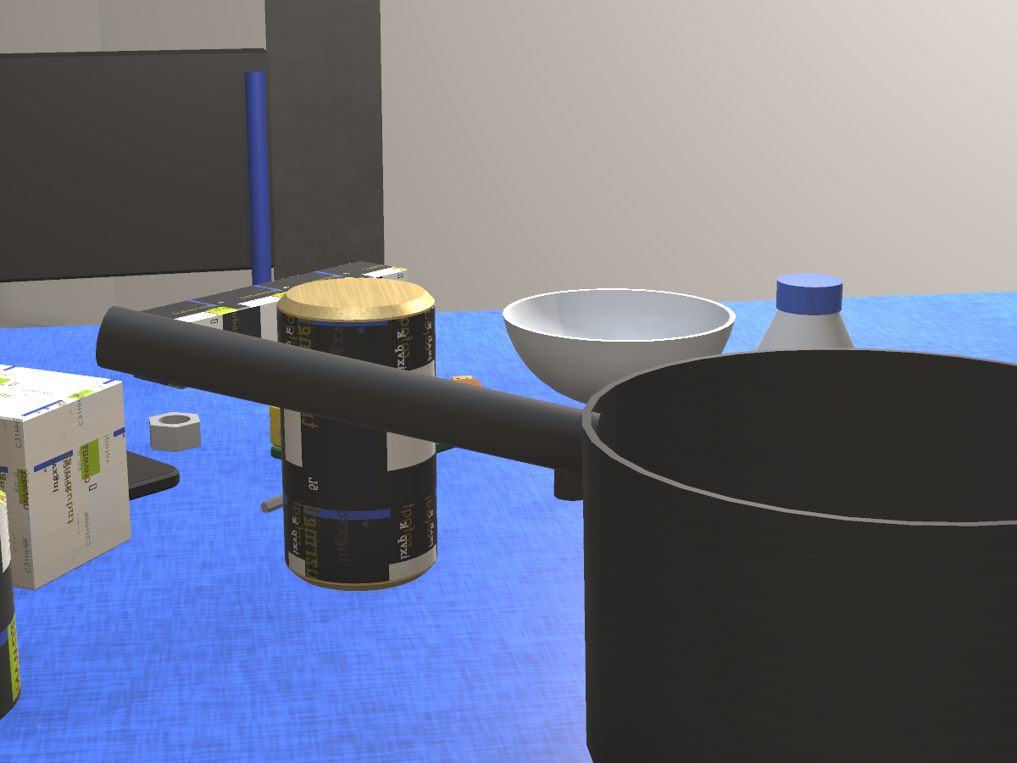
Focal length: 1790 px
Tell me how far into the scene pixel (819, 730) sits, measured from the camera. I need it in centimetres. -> ~51.9 cm.
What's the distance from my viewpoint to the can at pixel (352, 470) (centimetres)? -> ~73.3 cm.
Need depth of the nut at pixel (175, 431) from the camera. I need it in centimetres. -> ~93.4 cm.
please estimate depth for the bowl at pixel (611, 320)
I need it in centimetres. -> ~109.6 cm.
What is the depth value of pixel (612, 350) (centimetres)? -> ~97.4 cm.
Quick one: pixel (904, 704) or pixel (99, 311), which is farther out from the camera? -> Pixel (99, 311).
